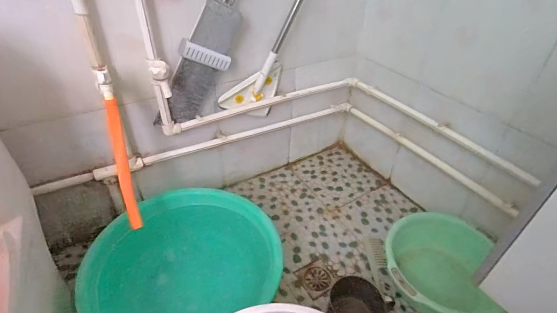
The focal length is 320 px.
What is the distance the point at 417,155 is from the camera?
112.5 centimetres

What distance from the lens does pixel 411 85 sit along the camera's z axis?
3.712 feet

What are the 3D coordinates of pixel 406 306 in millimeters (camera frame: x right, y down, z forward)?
(358, 420, 885)

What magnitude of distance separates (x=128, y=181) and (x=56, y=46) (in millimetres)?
339

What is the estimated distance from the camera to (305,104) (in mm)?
1237

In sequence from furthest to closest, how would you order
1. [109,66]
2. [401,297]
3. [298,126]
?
[298,126] > [401,297] > [109,66]

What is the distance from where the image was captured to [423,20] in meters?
0.995

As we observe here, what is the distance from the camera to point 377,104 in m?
1.220

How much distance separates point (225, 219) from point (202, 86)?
387mm

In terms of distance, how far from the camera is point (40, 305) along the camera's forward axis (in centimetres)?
62.1

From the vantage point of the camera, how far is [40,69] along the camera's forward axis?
0.732 m

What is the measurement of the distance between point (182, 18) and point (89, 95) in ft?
1.007

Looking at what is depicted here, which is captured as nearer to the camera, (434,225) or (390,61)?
(434,225)

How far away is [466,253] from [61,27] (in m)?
1.257

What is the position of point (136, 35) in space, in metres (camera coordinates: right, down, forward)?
(-0.353, -0.300, 0.797)

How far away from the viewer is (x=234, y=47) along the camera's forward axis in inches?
37.37

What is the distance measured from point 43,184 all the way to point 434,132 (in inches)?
44.61

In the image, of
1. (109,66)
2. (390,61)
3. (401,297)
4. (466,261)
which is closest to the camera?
(109,66)

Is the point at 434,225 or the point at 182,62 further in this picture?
the point at 434,225

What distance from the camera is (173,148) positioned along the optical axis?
1.018 m

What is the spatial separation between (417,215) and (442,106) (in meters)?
0.372

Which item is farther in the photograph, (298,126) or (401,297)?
(298,126)

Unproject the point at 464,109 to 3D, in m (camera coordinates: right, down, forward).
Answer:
(0.573, -0.145, 0.980)
